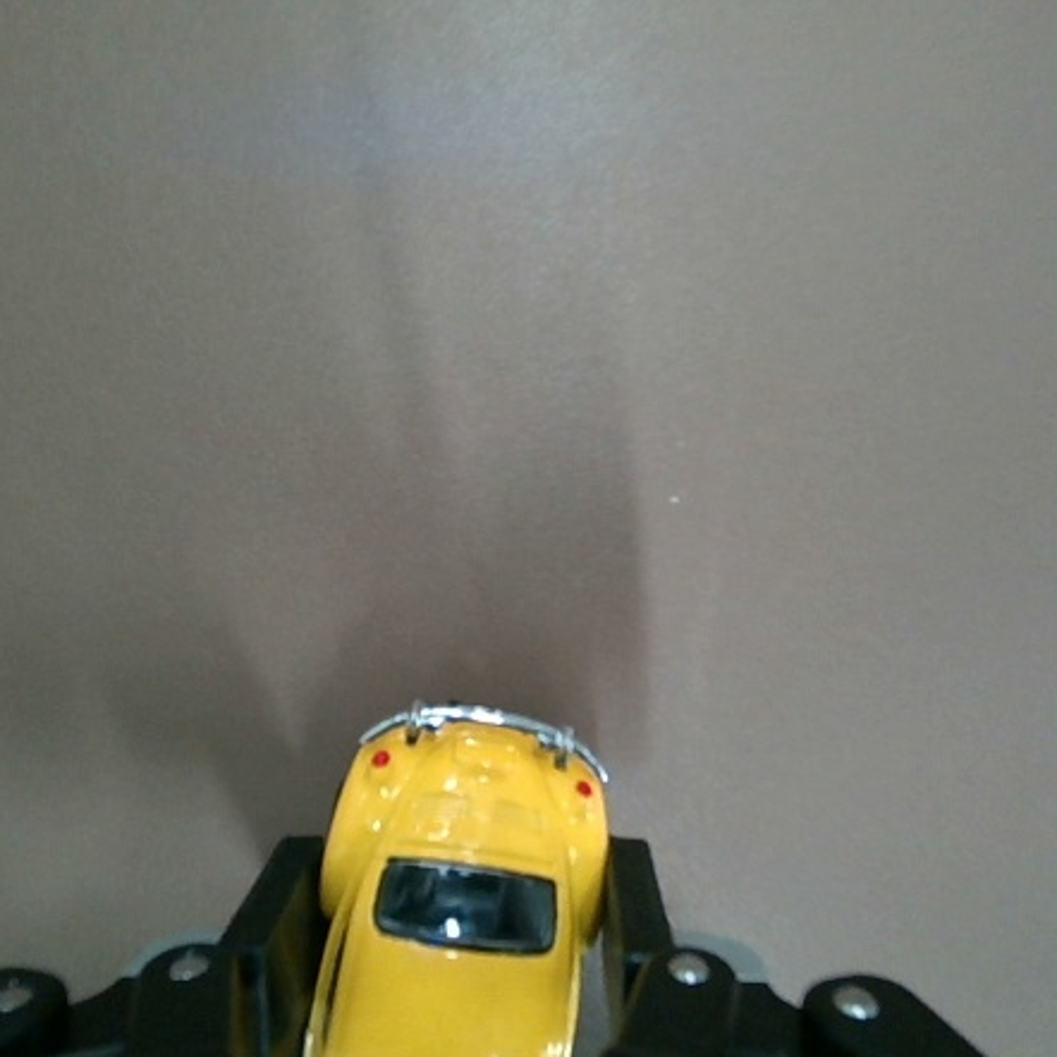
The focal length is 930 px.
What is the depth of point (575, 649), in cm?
16.3
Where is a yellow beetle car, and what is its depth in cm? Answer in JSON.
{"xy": [467, 838], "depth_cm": 13.2}
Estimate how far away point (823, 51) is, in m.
0.157
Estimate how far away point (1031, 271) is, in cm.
16.6
